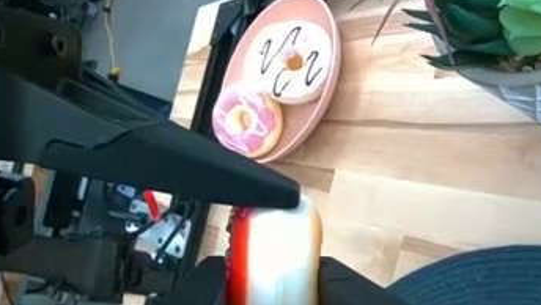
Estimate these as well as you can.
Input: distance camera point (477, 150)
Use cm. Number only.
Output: 39.4
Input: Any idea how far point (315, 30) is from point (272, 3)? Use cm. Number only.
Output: 9.5
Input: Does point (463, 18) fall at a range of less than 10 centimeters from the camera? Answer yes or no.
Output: no
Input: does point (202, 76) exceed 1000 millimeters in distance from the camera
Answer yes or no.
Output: no
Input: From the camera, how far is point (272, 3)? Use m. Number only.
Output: 0.597
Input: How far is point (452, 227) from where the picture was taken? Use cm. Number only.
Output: 39.1
